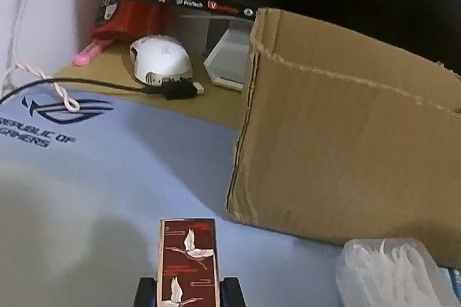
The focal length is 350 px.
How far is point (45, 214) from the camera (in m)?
0.204
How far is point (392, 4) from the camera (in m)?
0.225
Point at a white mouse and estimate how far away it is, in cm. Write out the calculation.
Pixel: (158, 57)
Edges: (133, 64), (187, 53)
Apparent size = √((187 - 133)² + (64 - 53)²) = 55 px
True size ≈ 5.8 cm
Distance = focal length × true size / apparent size = 350 × 5.8 / 55 = 36.9 cm
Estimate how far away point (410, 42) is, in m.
0.241
